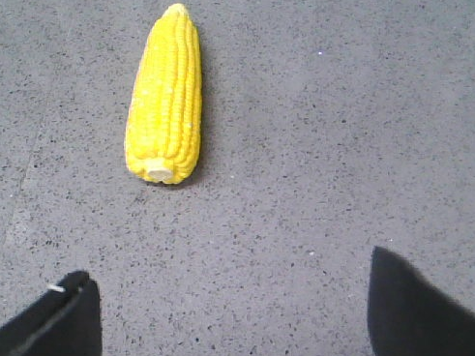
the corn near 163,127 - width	1.9 inches
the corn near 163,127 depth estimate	12.4 inches
